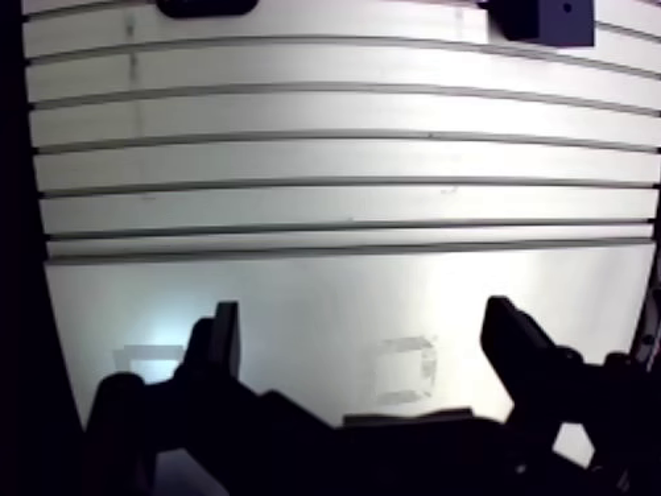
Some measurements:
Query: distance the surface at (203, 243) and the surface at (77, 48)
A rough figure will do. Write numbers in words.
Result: twenty-five centimetres
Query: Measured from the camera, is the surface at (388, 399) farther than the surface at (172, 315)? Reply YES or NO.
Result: YES
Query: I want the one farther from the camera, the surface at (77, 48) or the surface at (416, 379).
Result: the surface at (416, 379)
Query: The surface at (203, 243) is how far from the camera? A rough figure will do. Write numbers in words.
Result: fifty-four centimetres
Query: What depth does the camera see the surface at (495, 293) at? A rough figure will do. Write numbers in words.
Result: sixty-one centimetres
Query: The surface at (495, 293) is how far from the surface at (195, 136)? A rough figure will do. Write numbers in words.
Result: forty centimetres
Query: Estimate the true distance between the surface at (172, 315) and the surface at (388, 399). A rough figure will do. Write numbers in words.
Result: twenty-nine centimetres
